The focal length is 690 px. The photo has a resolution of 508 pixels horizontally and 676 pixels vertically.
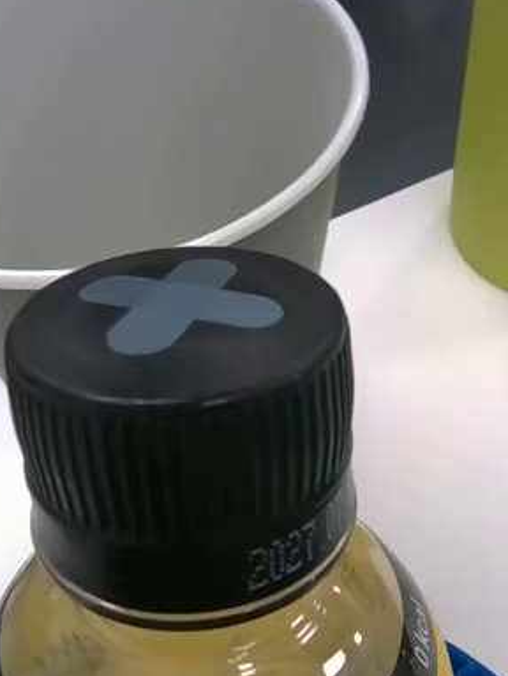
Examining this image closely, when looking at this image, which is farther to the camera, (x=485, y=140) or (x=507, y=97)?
(x=485, y=140)

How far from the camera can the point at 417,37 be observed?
1920mm

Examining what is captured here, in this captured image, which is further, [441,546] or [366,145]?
[366,145]

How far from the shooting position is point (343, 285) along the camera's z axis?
50.0 centimetres

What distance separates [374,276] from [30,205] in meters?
0.243

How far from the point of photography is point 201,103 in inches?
14.96

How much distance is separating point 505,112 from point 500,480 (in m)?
0.208

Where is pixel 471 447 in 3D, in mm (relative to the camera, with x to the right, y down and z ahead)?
(131, 67, 419)

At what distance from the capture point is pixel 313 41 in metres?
0.305

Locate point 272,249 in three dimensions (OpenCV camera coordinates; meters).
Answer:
(0.006, -0.030, 0.242)

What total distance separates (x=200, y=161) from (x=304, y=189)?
0.196 meters

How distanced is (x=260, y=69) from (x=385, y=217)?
21.9 centimetres

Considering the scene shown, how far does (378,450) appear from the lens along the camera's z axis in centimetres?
42.0

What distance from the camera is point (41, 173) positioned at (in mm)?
381

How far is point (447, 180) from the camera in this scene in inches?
22.04

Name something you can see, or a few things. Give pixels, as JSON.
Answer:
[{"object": "black cap", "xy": [179, 412]}]

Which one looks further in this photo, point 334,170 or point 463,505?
point 463,505

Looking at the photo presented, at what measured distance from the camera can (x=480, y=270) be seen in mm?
498
